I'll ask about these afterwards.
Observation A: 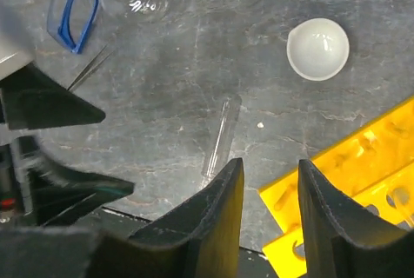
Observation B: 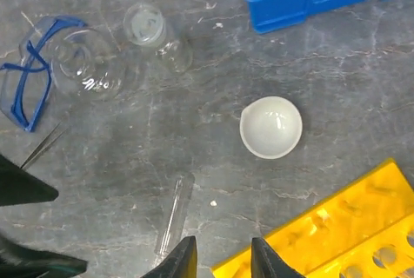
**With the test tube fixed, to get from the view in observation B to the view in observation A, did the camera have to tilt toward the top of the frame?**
No

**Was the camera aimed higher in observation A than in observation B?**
No

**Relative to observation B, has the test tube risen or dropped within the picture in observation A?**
Risen

